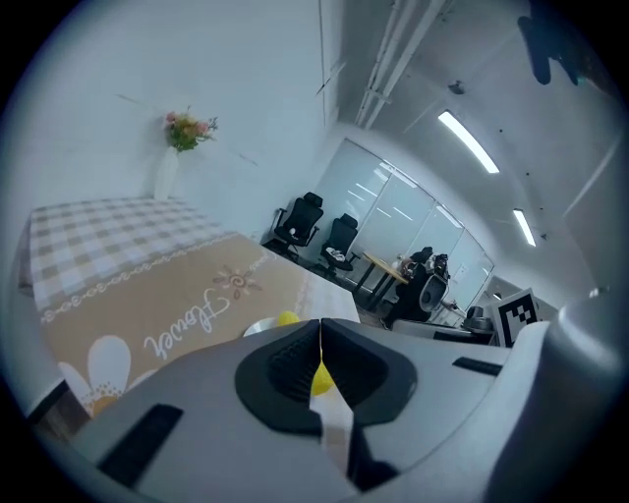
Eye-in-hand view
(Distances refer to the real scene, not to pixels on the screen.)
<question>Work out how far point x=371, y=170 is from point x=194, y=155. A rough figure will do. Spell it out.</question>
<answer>Two hundred fifty-nine centimetres</answer>
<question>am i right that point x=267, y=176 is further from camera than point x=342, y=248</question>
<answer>No</answer>
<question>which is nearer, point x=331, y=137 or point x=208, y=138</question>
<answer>Point x=208, y=138</answer>
